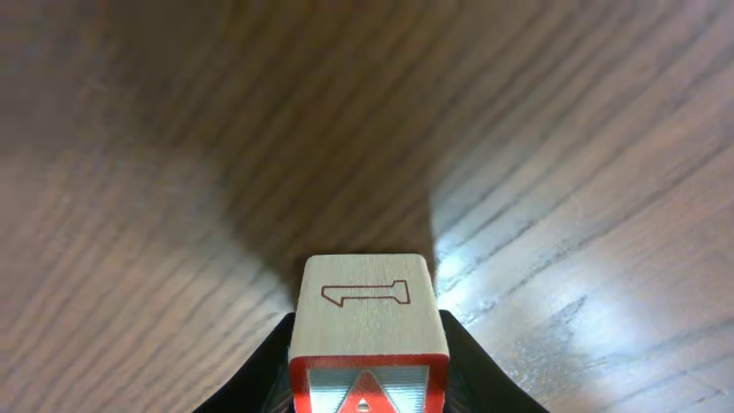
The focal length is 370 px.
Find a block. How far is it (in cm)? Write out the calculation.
Pixel: (368, 353)
Edges: (293, 333), (443, 333)
Apparent size = 443 - 293 = 150 px
Physical size ≈ 2.9 cm
Depth = focal length × physical size / apparent size = 370 × 2.9 / 150 = 7.2 cm
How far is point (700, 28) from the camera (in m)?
0.07
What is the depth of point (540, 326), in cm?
10.6
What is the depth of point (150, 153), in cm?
7.8
